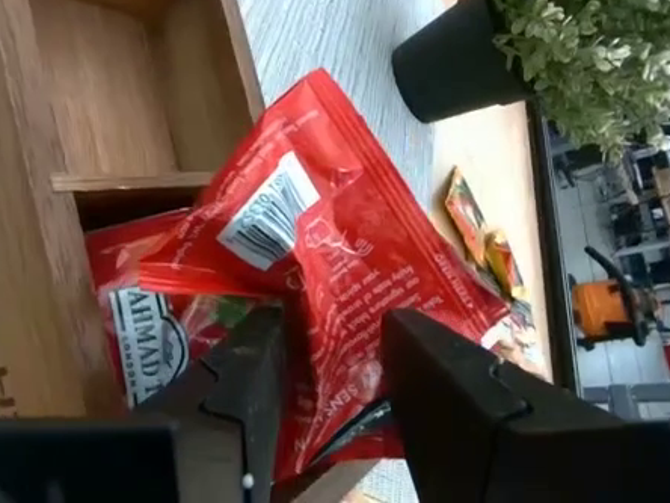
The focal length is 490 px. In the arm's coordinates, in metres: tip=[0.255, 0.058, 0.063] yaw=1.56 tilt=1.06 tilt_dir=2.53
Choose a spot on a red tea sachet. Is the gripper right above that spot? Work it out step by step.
Red tea sachet: pixel (328, 246)
Going straight down, the gripper lands at: (333, 316)
Offset right in the image ≈ -0.009 m
Offset up in the image ≈ 0.012 m
Image right, in the arm's axes = (cos(yaw), sin(yaw)) = (cos(1.56), sin(1.56)) = (0.011, 1.000)
Image up, in the arm's axes = (-sin(yaw), cos(yaw)) = (-1.000, 0.011)
Move = offset right × image right + offset up × image up = -0.009 × (0.011, 1.000) + 0.012 × (-1.000, 0.011) = (-0.012, -0.009) m
Goal = tip + move = (0.255, 0.058) + (-0.012, -0.009) = (0.243, 0.049) m
Length of the move = √((-0.012)² + (-0.009)²) = 0.015 m
Lined up (within 0.02 m)? 0.015 < 0.02, so yes
